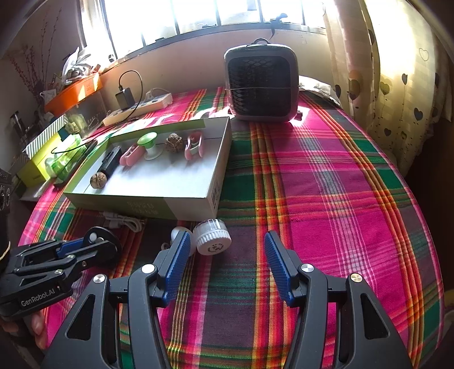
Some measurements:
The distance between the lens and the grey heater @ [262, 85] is 22.0 cm.
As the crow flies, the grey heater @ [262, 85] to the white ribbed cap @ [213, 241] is 22.4 cm.
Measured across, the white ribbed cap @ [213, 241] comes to 2.6 cm.
